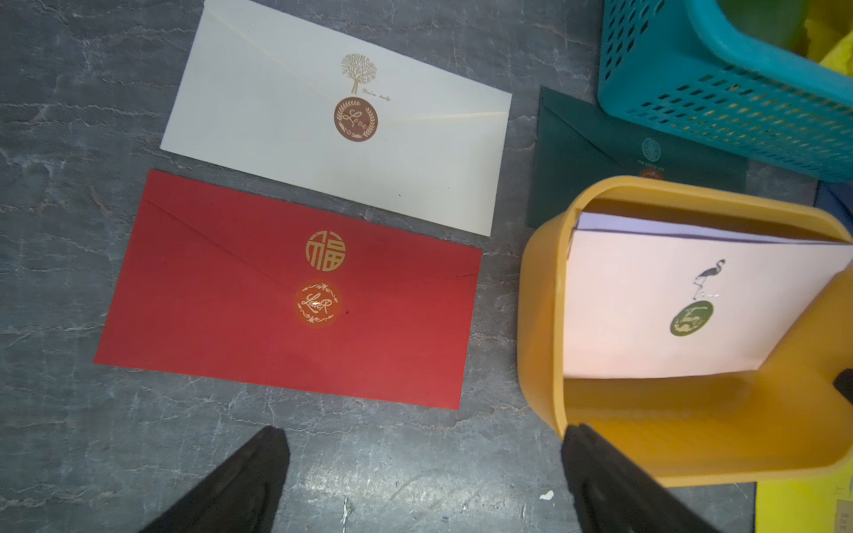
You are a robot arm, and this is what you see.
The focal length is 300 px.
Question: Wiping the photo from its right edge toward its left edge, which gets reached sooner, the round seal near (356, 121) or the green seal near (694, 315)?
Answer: the green seal

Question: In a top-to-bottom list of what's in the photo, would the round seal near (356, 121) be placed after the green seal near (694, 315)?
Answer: no

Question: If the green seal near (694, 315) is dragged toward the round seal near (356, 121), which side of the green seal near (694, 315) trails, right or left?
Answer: right

